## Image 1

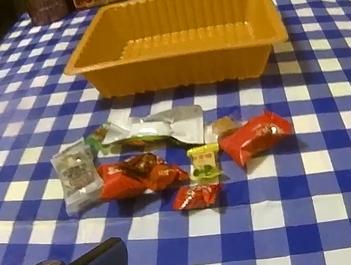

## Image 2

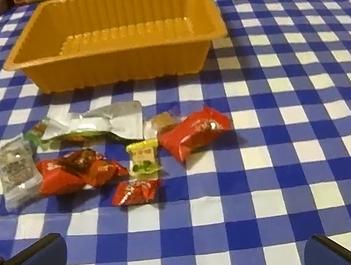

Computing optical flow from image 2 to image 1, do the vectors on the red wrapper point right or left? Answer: right
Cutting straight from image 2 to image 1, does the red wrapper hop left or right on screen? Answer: right
